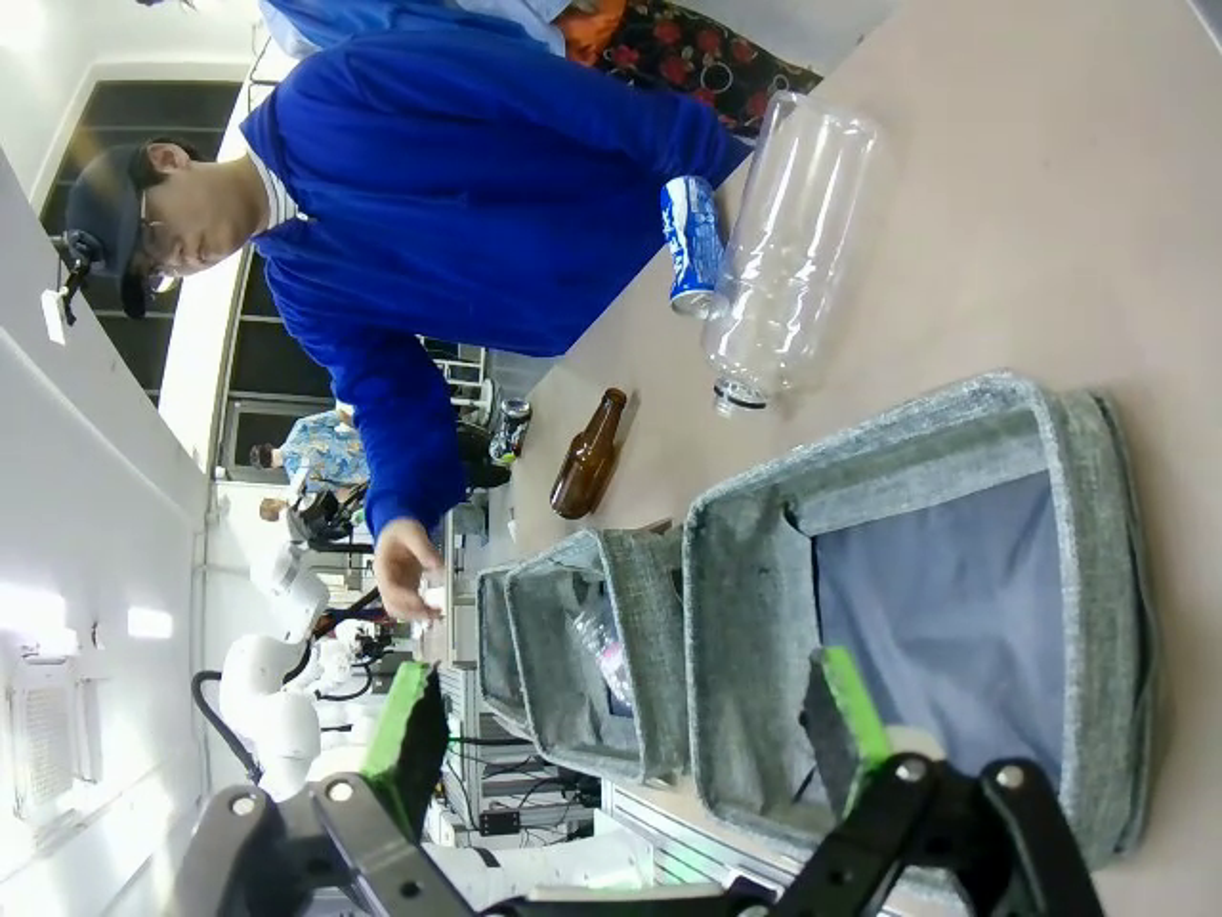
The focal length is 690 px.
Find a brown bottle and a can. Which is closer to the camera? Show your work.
Brown bottle: at (583, 476), depth ≈ 82.3 cm
Can: at (690, 209), depth ≈ 58.4 cm
Compare the depths: 58.4 < 82.3
Closer to the camera: can
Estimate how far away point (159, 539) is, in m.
3.891
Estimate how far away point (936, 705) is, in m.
0.346
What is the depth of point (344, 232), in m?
0.737
